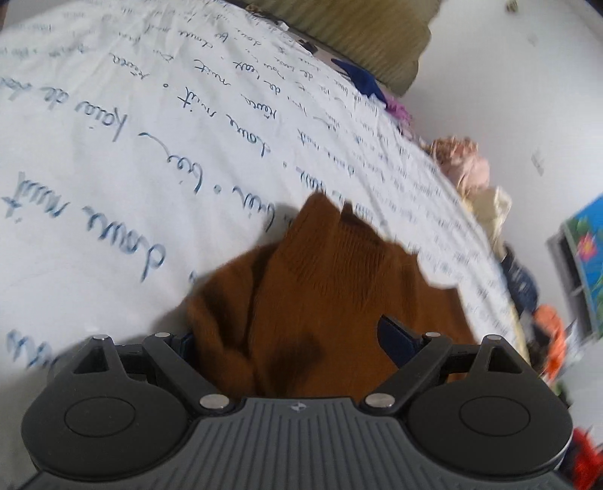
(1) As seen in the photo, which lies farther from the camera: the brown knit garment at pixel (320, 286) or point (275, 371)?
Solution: The brown knit garment at pixel (320, 286)
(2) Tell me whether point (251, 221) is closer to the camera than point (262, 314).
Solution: No
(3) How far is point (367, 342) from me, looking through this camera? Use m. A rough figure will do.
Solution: 0.20 meters
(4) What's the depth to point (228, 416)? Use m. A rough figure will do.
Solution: 0.05 meters
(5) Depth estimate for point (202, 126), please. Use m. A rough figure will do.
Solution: 0.19 meters
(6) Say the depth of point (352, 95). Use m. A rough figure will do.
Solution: 0.50 meters
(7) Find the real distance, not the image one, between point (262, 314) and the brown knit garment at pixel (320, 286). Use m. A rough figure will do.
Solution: 0.06 meters
